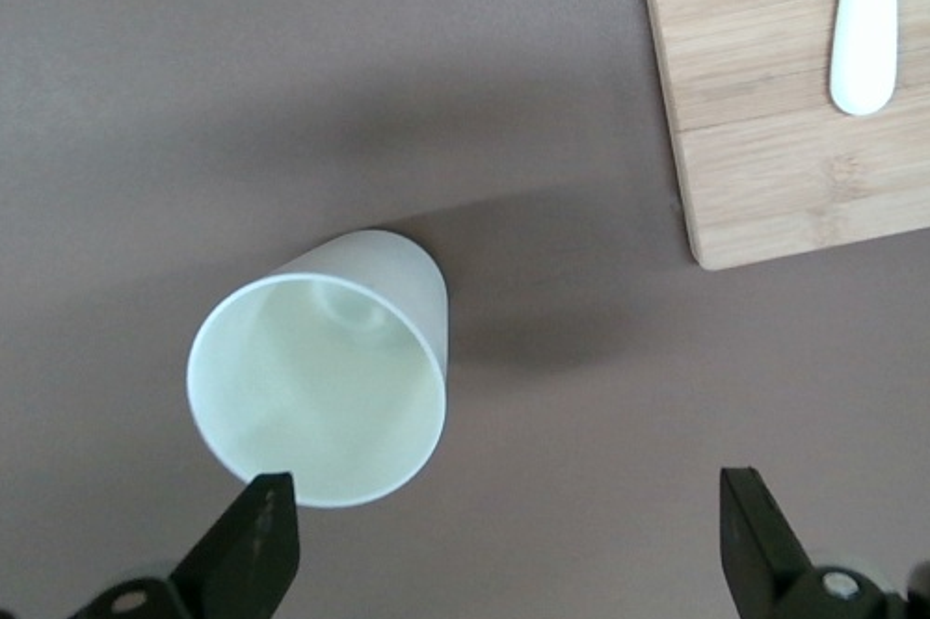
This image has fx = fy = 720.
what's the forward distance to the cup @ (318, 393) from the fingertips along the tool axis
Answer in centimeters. 9.3 cm more.
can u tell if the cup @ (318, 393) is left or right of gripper Confirmed: left.
